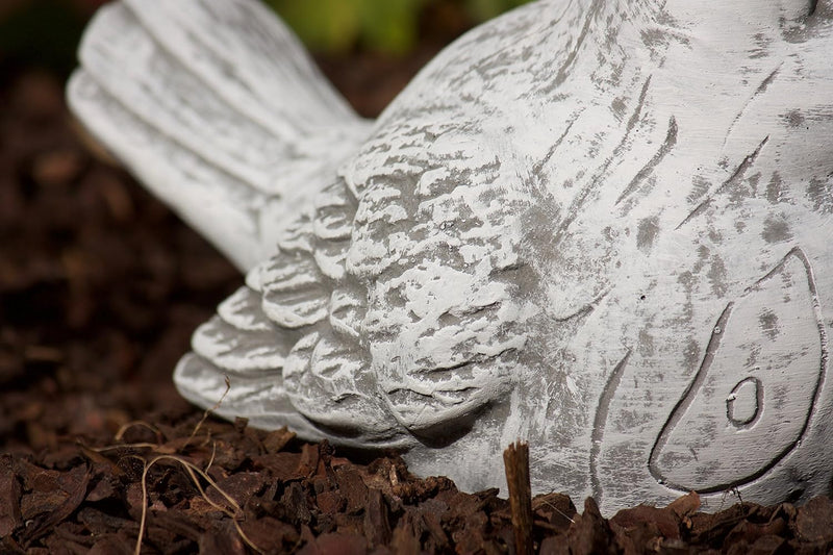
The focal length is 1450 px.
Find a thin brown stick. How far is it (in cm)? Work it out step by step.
Pixel: (209, 411)
Opposite edges: (185, 445), (230, 379)
Span in the image = √((230 - 185)² + (445 - 379)²) = 80 px
Physical span ≈ 2.2 cm
Distance from the camera = focal length · physical span / span in the image = 1450 · 2.2 / 80 = 39.9 cm
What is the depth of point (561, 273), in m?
0.344
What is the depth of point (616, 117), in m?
0.350
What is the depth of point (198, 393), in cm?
40.7
